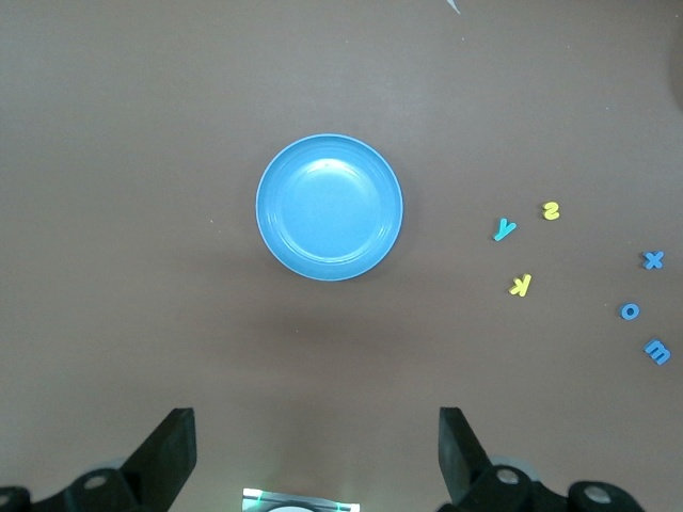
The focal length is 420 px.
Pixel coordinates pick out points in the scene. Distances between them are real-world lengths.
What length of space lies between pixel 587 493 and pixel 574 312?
22.99 inches

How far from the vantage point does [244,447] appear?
0.660m

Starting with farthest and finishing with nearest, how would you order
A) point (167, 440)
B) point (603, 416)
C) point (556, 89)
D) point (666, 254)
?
1. point (603, 416)
2. point (666, 254)
3. point (556, 89)
4. point (167, 440)

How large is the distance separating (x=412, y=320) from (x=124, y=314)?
43.0cm

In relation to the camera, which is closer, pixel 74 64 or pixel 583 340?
pixel 74 64

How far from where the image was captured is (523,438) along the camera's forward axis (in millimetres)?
650

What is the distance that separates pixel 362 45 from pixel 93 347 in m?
0.587

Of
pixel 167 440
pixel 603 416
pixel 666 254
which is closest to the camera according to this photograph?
pixel 167 440

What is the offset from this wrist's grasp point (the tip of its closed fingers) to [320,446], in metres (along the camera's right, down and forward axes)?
(-0.028, 0.235, 0.494)

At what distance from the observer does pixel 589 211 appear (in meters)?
0.575

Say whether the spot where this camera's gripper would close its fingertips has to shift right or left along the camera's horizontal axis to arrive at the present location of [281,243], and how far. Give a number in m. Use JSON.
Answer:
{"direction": "left", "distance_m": 0.078}

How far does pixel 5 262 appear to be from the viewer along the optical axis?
1.969 ft

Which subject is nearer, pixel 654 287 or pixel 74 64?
pixel 74 64

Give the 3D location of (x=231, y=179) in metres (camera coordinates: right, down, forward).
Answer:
(-0.157, -0.112, 0.572)

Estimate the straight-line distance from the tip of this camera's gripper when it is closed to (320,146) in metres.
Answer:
0.440

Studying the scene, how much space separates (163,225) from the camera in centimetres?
58.6

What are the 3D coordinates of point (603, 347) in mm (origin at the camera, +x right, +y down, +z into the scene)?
(390, 130, 618)

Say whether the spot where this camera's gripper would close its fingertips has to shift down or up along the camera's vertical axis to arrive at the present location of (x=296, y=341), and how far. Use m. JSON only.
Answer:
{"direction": "down", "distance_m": 0.060}

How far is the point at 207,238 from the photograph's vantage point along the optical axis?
589 mm

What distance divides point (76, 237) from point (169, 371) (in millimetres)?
240

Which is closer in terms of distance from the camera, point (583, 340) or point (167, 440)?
point (167, 440)

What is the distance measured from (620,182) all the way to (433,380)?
38.5cm

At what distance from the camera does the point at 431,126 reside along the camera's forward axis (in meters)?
0.554

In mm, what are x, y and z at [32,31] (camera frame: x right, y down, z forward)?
(-405, -298, 534)

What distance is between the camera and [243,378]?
2.081ft

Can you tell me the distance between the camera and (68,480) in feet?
2.223

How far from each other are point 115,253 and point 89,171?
4.69 inches
